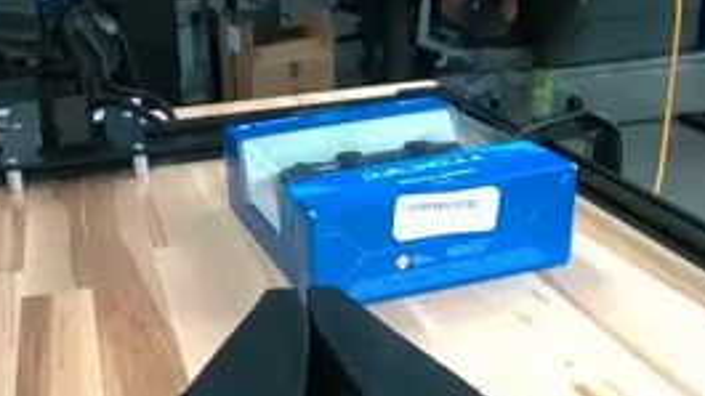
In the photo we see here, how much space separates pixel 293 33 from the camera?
3422mm

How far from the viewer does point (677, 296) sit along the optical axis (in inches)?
20.24

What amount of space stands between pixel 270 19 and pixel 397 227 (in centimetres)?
298.1

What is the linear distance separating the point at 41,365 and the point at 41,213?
0.707ft

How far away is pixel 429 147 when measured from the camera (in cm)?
59.4

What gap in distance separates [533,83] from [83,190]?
295.6 centimetres

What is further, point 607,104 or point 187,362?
point 607,104

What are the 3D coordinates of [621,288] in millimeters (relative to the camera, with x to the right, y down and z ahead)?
(152, 52, 525)

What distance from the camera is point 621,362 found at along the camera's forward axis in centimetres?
45.1

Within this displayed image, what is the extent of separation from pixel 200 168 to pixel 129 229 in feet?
0.430

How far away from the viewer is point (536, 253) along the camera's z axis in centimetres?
54.2

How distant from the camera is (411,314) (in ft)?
1.620

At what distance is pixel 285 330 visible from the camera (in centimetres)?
8.9

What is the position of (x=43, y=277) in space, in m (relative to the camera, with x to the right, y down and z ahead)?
(-0.199, 0.052, 0.535)

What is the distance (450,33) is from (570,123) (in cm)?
279.0

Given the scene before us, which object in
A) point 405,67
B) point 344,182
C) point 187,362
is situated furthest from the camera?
point 405,67

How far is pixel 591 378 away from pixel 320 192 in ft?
0.549

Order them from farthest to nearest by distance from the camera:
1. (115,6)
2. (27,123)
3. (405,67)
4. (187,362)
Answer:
(405,67), (115,6), (27,123), (187,362)

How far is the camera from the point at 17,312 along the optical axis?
0.491 metres

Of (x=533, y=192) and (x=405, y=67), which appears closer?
(x=533, y=192)

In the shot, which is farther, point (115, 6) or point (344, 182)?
point (115, 6)

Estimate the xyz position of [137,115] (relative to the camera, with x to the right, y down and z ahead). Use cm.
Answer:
(-19.5, -7.5, 75.7)

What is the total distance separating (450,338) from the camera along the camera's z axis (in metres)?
0.473
